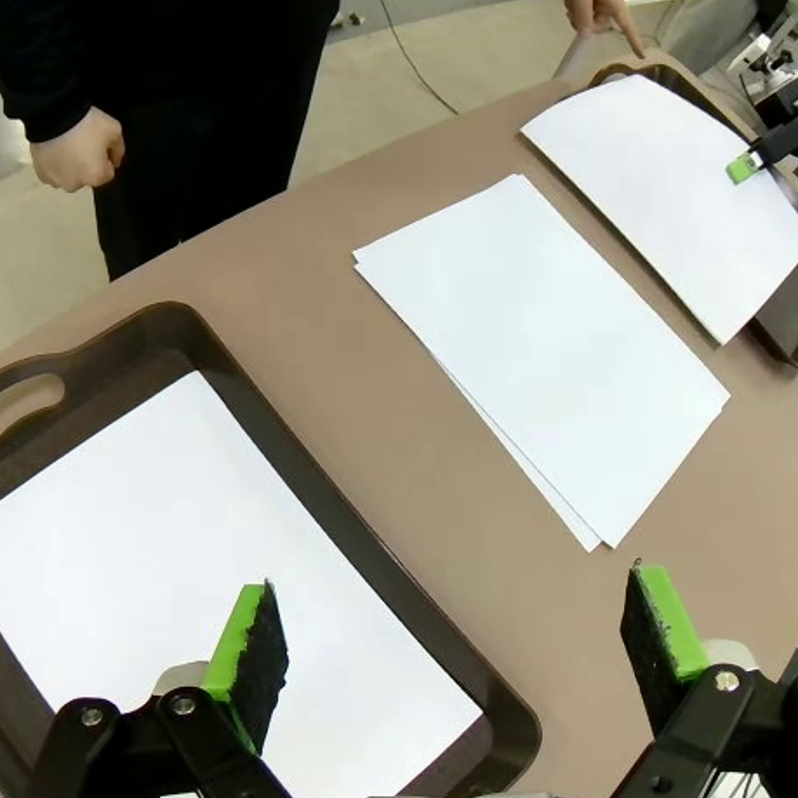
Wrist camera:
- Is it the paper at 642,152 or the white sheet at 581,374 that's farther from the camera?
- Probably the paper.
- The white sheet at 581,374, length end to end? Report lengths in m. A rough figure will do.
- 0.30 m, roughly.
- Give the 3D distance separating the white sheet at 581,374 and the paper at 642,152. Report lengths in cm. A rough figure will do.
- Somewhere around 29 cm.
